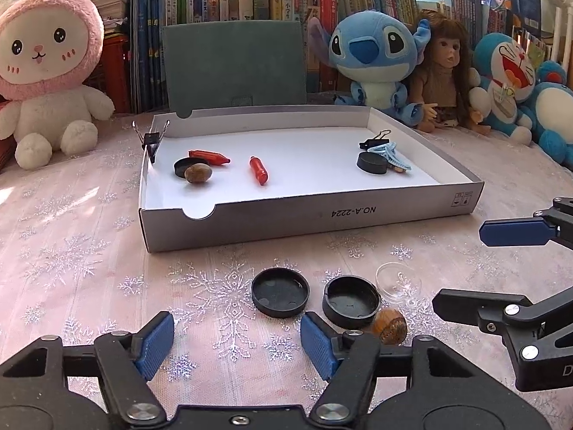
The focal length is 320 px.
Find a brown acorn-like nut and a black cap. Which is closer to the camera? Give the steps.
Brown acorn-like nut: at (197, 173), depth ≈ 27.7 cm
Black cap: at (279, 290), depth ≈ 18.8 cm
Depths: 18.8 < 27.7
Answer: black cap
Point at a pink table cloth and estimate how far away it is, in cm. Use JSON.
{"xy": [39, 253], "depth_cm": 21.3}
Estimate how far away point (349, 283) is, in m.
0.184
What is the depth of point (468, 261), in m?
0.206
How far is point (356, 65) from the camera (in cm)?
42.4
